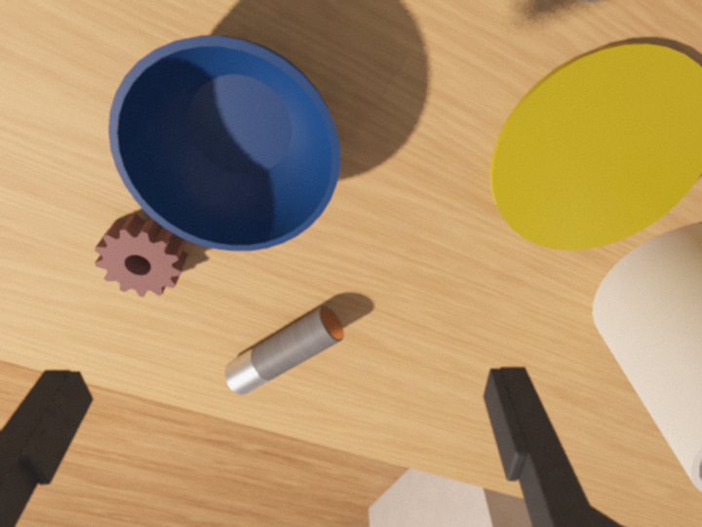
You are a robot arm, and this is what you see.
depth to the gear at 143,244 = 22.1 cm
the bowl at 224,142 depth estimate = 20.4 cm
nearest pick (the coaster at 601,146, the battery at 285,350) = The coaster
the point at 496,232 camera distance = 23.9 cm
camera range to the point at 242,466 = 154.8 cm
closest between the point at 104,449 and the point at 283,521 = The point at 104,449
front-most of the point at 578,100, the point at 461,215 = The point at 578,100
